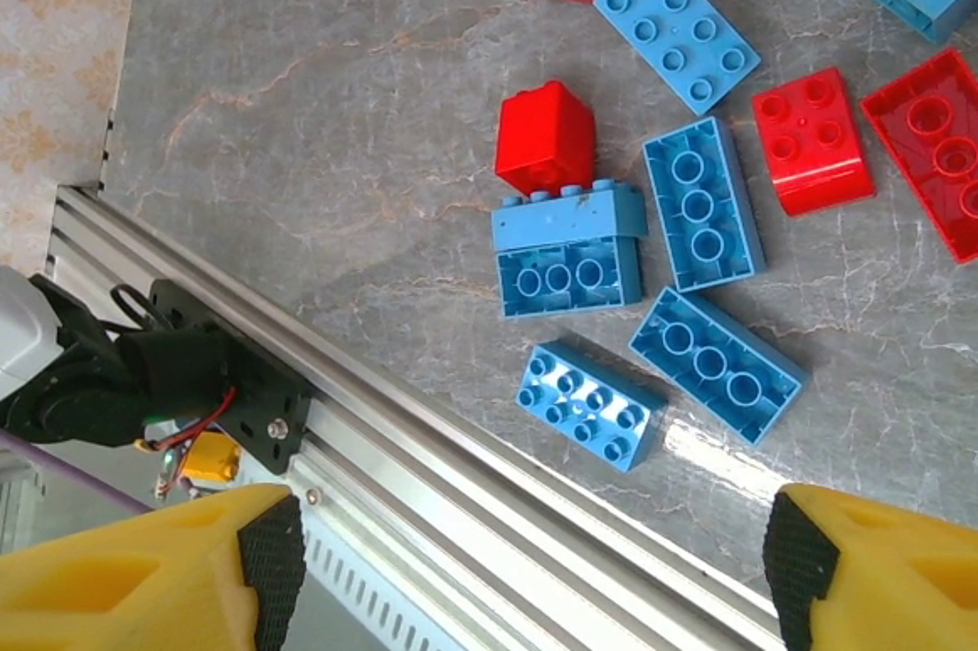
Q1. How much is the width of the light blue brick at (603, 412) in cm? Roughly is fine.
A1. 3 centimeters

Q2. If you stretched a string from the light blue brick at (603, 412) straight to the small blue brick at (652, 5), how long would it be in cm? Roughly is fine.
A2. 17 centimeters

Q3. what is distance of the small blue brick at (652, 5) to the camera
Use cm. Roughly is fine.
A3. 26 centimeters

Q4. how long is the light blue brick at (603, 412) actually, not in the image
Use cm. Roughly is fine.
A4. 6 centimeters

